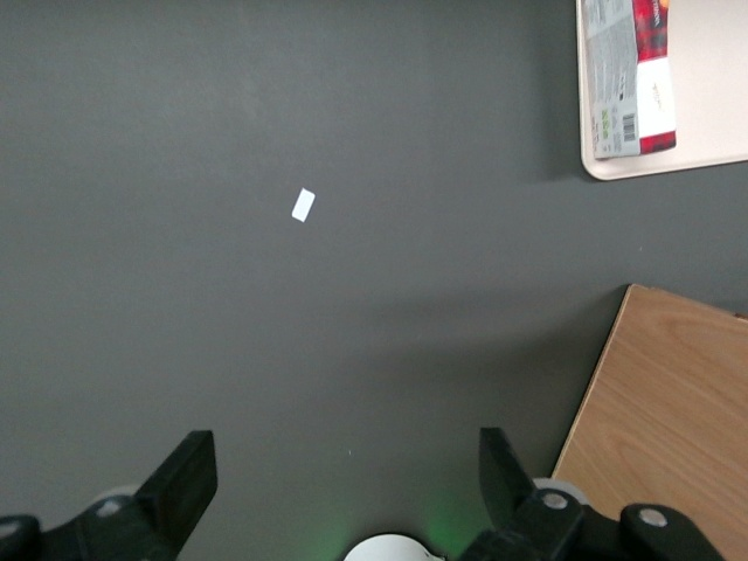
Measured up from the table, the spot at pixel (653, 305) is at 62mm.
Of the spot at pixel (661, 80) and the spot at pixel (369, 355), the spot at pixel (661, 80) is higher.
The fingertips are 431mm off the table.
